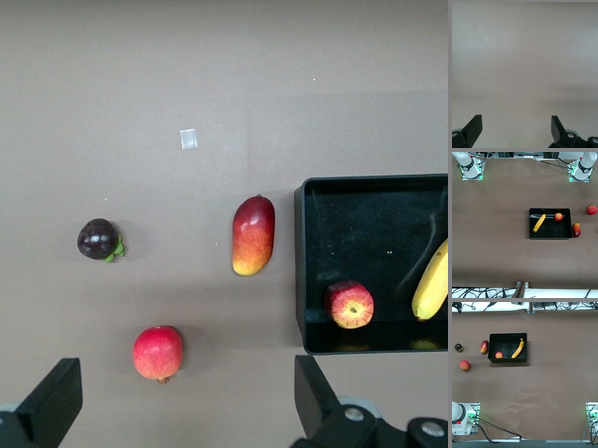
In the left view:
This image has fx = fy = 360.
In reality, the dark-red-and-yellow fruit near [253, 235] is 60 mm wide.
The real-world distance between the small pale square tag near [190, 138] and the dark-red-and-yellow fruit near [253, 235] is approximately 185 mm.
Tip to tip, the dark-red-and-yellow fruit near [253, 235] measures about 117 mm.
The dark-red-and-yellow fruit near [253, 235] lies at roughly 524 mm from the camera.
